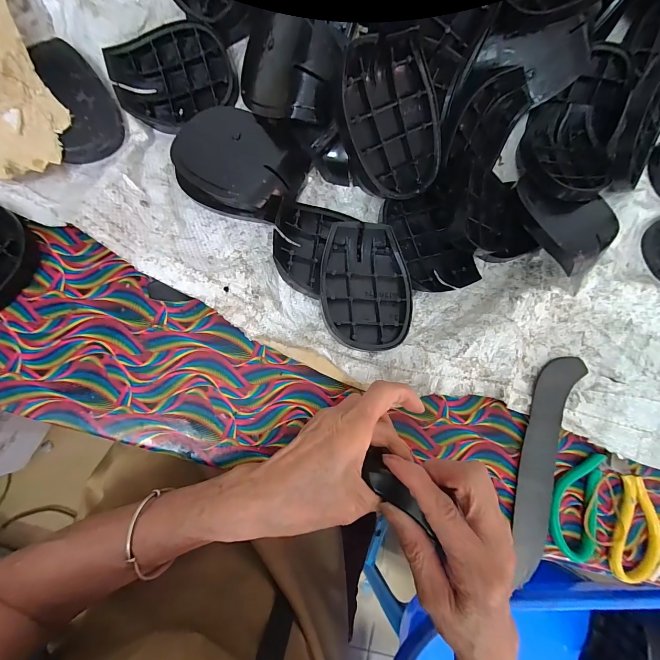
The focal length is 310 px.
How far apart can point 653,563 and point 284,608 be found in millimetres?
385

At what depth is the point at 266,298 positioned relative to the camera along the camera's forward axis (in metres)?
0.315

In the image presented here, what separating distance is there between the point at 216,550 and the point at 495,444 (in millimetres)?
309

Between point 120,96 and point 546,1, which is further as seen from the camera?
point 120,96

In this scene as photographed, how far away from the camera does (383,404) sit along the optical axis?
0.214 metres

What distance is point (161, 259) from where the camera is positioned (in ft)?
0.961

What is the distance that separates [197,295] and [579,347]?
42.1 cm

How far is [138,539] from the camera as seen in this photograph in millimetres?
218

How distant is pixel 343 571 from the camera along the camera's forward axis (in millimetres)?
422

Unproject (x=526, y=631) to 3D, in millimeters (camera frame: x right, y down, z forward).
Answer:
(337, 517, 532)

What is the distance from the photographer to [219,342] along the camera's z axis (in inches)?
12.07

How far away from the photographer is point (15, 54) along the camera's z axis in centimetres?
29.0

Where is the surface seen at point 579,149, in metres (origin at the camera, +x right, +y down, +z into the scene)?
(0.279, -0.201, 0.346)

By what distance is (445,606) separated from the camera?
0.194 m

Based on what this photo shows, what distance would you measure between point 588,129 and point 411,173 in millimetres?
233

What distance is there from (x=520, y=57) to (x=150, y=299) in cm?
44.9

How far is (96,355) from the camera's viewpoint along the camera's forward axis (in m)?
0.291

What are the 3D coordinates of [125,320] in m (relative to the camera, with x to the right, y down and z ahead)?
(-0.198, -0.009, 0.301)

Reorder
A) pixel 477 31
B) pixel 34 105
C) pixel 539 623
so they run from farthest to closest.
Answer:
pixel 539 623, pixel 34 105, pixel 477 31

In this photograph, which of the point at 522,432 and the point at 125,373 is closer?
the point at 125,373

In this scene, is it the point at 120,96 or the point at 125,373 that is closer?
the point at 125,373

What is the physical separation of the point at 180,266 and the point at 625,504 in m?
0.514

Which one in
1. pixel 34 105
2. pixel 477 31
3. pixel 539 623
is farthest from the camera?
pixel 539 623
